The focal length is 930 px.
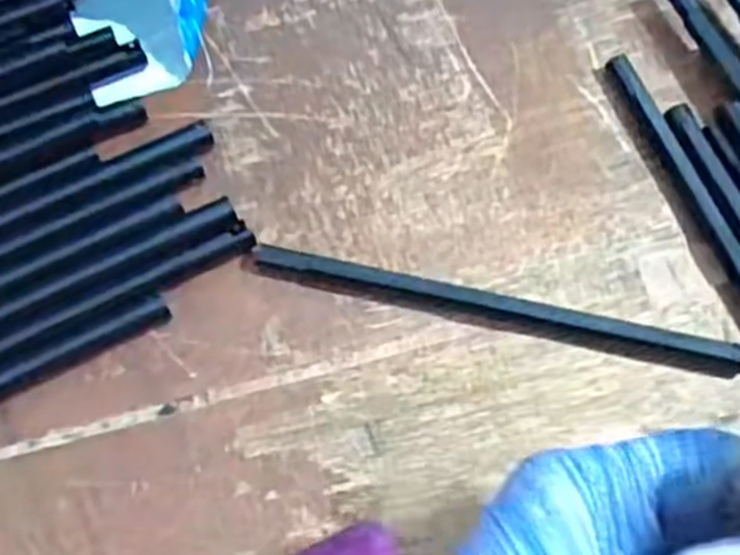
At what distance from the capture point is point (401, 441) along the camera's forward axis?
34.0 cm

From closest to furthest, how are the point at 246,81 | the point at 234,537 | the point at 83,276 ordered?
the point at 234,537 < the point at 83,276 < the point at 246,81

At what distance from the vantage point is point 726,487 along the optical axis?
0.23m

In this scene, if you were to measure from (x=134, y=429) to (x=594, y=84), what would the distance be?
9.43 inches

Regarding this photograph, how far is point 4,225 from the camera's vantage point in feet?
1.23

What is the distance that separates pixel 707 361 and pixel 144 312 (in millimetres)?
214

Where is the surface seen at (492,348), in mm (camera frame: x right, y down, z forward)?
(47, 27, 356)

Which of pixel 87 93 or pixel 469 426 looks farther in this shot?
pixel 87 93

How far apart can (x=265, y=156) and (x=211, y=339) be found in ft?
0.28

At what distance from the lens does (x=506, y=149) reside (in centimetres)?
39.0

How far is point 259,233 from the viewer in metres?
0.37

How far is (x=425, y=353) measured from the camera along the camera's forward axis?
0.35 meters

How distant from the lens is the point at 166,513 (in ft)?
1.07

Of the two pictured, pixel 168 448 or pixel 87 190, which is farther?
pixel 87 190

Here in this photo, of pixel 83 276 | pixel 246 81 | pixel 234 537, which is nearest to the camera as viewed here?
pixel 234 537

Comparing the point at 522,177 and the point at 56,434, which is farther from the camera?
the point at 522,177

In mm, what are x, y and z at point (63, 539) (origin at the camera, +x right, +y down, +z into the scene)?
(-108, 92, 322)

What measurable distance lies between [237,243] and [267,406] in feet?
0.22

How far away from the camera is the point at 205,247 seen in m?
0.36

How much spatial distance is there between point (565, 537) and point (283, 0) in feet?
0.95

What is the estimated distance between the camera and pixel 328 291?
0.36 metres

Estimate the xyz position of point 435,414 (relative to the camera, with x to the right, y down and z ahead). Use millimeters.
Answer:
(24, 51, 344)

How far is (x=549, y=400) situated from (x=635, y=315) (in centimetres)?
4.9
